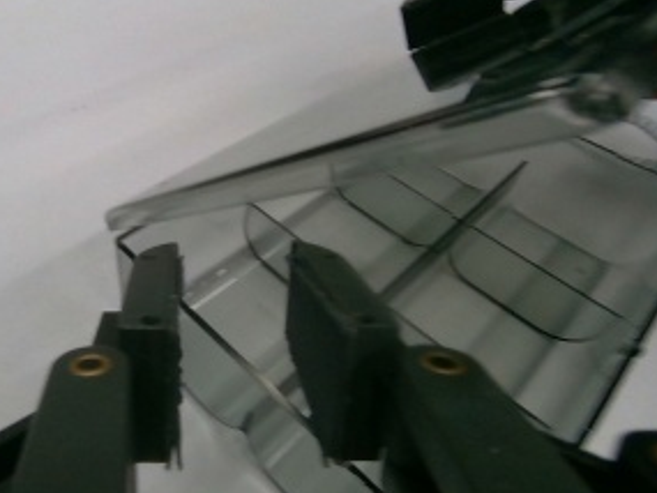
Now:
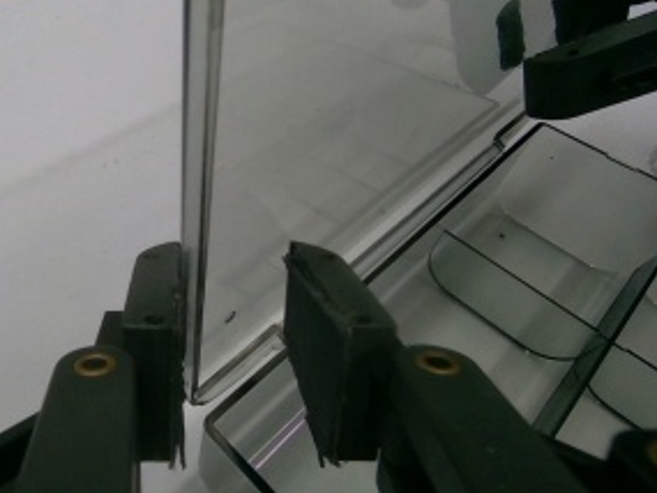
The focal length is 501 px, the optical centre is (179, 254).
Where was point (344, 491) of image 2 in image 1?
[243, 330]
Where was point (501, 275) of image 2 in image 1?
[397, 190]
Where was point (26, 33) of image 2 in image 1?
[12, 8]
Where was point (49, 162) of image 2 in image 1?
[25, 104]
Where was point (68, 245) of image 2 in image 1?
[36, 163]
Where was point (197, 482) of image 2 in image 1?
hidden
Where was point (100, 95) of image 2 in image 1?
[72, 56]
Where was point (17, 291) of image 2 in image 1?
out of view
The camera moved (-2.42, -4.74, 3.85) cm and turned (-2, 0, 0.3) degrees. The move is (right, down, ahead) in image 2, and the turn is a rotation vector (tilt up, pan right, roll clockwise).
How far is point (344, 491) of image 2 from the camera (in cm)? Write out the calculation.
Same point in image 1: (243, 330)
Lens distortion: small
With the camera's turn undone = (243, 330) rotated by (2, 0, -0.3) degrees = (243, 312)
Disparity in y = 312 - 491 = -179 px
Pixels from centre = 312 - 254 = 58 px
Depth = (focal length * move down - pixels from centre * move ahead) / disparity = (501 * (-4.74) - 58 * 3.85) / (-179) = (-2374.74 - 223.3) / (-179) = -2598.04 / (-179) = 14.5 cm
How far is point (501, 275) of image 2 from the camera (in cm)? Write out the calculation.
Same point in image 1: (397, 190)
Lens distortion: small
With the camera's turn undone = (397, 190) rotated by (2, 0, -0.3) degrees = (398, 171)
Disparity in y = 171 - 275 = -104 px
Pixels from centre = 171 - 254 = -83 px
Depth = (focal length * move down - pixels from centre * move ahead) / disparity = (501 * (-4.74) - (-83) * 3.85) / (-104) = (-2374.74 - (-319.55)) / (-104) = -2055.19 / (-104) = 19.8 cm
